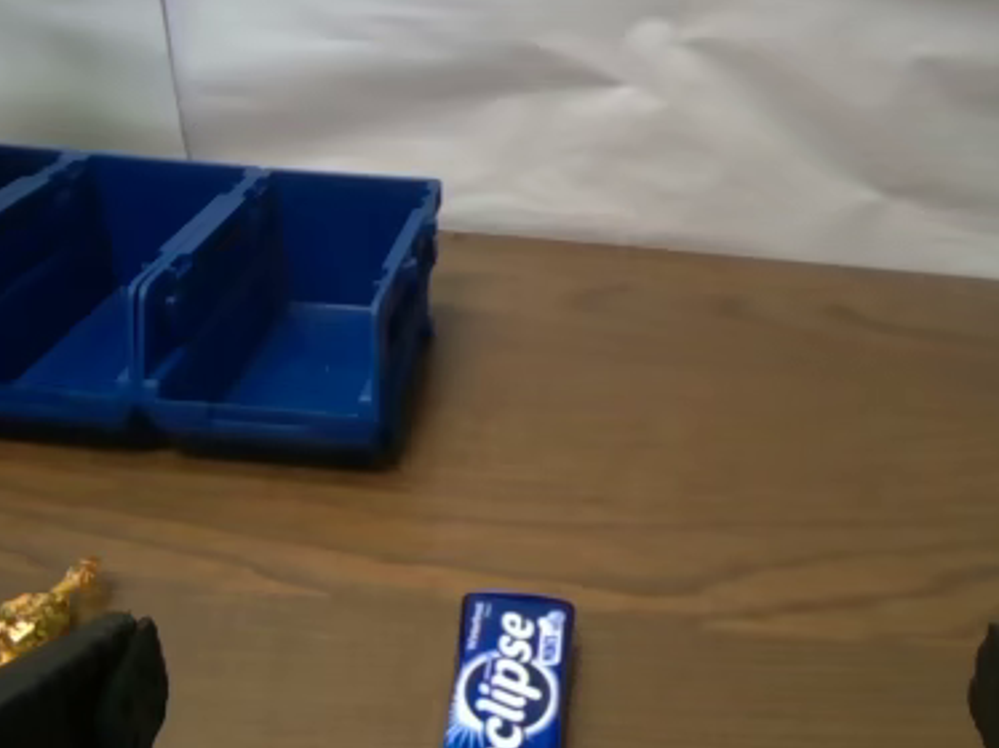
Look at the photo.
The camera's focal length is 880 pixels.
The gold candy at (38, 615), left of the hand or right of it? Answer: left
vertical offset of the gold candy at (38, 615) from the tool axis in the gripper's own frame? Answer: 0.135 meters down
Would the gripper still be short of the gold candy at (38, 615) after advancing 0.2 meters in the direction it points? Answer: no
